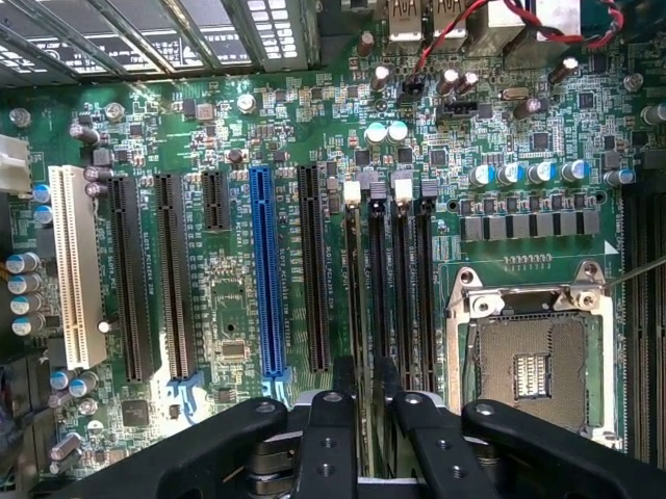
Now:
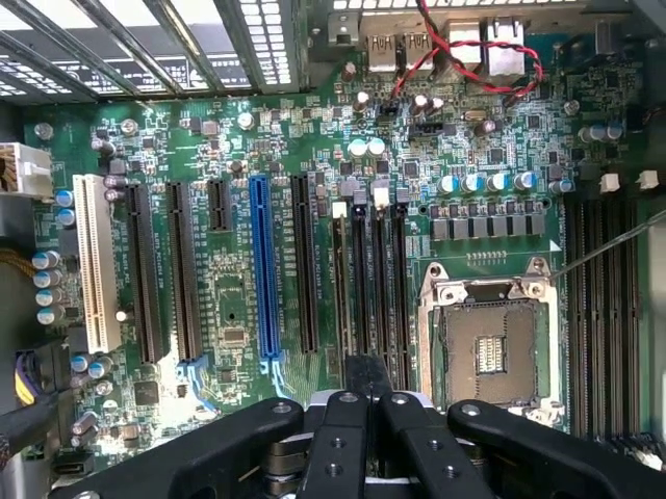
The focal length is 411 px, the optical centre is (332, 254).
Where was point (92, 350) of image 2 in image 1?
[71, 366]
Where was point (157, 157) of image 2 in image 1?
[146, 146]
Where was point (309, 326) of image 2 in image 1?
[319, 341]
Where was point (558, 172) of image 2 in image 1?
[615, 160]
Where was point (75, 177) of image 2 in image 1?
[51, 168]
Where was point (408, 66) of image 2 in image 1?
[436, 33]
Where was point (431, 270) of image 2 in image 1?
[462, 276]
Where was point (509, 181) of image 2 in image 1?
[556, 171]
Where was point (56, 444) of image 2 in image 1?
[31, 471]
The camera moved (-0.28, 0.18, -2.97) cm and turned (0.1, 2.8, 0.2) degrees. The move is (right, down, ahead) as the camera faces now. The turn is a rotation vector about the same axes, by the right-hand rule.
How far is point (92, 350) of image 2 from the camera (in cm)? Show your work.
In image 1: (71, 366)
Lens distortion: small
Without the rotation = (71, 366) rotated by (-0.1, -2.8, -0.2) degrees = (42, 371)
Disparity in x = 42 − 92 = -50 px
Pixels from centre = 42 − 332 = -290 px
Depth = (focal length × move right − pixels from centre × move ahead) / disparity = (411 × (-0.28) − (-290) × (-2.97)) / (-50) = (-115.08 − 861.3) / (-50) = -976.38 / (-50) = 19.5 cm
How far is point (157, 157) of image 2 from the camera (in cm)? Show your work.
In image 1: (146, 146)
Lens distortion: small
Without the rotation = (146, 146) rotated by (-0.1, -2.8, -0.2) degrees = (121, 145)
Disparity in x = 121 − 157 = -36 px
Pixels from centre = 121 − 332 = -211 px
Depth = (focal length × move right − pixels from centre × move ahead) / disparity = (411 × (-0.28) − (-211) × (-2.97)) / (-36) = (-115.08 − 626.67) / (-36) = -741.75 / (-36) = 20.6 cm
